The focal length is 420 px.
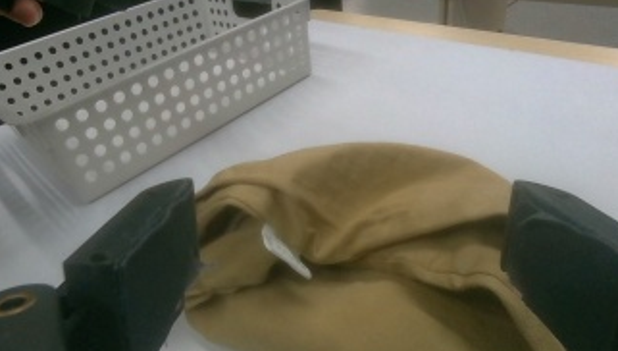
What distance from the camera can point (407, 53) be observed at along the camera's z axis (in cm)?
48.0

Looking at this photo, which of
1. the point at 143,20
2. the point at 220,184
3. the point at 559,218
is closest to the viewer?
the point at 559,218

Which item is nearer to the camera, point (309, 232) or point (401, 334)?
point (401, 334)

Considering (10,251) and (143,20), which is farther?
(143,20)

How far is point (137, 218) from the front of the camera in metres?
0.077

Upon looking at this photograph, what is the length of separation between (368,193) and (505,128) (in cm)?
19.0

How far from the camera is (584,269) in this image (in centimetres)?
7.2

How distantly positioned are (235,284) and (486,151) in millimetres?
216

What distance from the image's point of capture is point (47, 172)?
14.98 inches

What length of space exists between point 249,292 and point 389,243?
0.073 meters

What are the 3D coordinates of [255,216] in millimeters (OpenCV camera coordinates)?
(-24, 18, 184)

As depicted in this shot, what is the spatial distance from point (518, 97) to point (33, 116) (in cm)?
38.6

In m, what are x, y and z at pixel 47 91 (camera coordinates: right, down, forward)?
(-0.282, -0.090, 0.449)

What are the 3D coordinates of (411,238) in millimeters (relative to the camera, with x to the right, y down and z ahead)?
(42, 26, 172)

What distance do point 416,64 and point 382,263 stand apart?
0.326 meters

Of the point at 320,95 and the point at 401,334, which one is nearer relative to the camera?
the point at 401,334

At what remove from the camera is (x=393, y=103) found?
0.393 m

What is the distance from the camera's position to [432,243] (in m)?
0.170

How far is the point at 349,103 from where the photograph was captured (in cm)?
40.3

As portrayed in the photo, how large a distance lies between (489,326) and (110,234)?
5.38 inches

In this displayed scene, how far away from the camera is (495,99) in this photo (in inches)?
14.62

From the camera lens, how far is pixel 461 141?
0.328 meters

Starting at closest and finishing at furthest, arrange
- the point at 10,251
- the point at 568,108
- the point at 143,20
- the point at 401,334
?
1. the point at 401,334
2. the point at 10,251
3. the point at 568,108
4. the point at 143,20
